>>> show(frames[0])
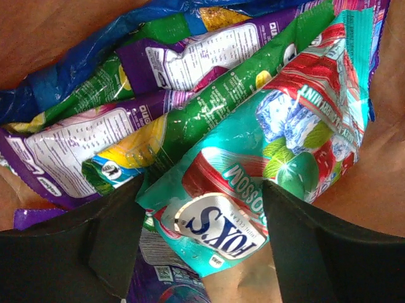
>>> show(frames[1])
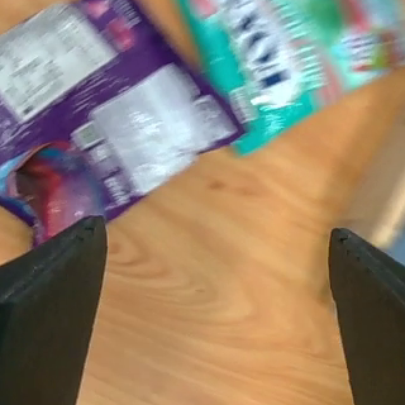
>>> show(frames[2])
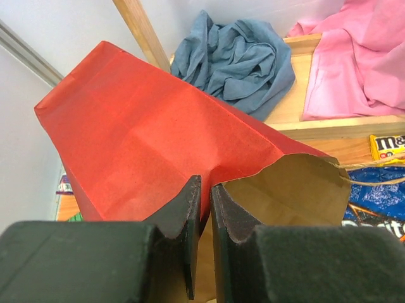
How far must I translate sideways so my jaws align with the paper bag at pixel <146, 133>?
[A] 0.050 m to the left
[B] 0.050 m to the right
A
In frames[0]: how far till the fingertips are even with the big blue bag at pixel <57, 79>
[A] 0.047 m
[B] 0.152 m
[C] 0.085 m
A
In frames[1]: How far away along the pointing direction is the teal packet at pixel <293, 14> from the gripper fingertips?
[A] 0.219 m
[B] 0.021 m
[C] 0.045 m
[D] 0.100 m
A
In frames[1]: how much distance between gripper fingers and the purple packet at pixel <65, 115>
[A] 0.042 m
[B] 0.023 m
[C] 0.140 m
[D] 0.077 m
C
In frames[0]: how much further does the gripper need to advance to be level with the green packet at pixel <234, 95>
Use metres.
0.031 m
